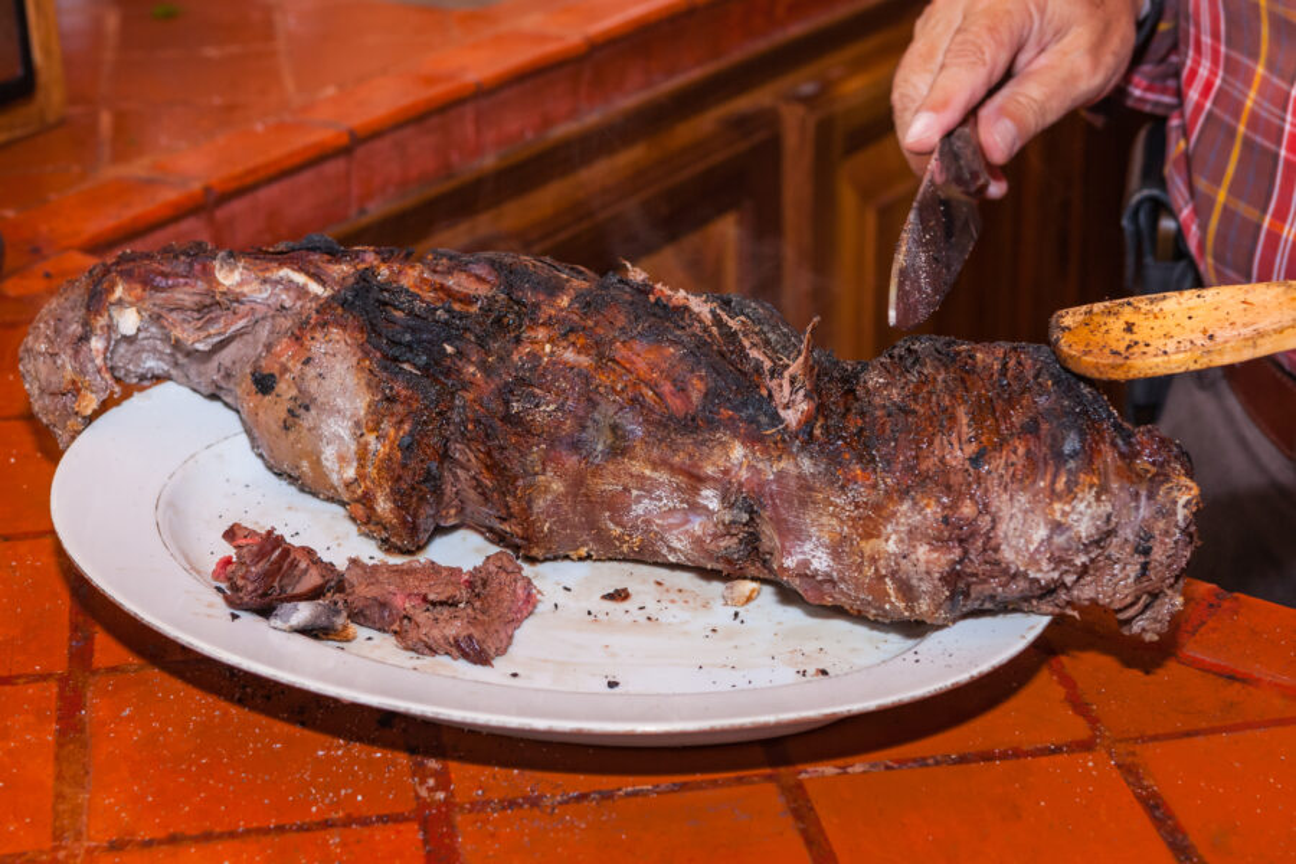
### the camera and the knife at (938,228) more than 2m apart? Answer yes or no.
no

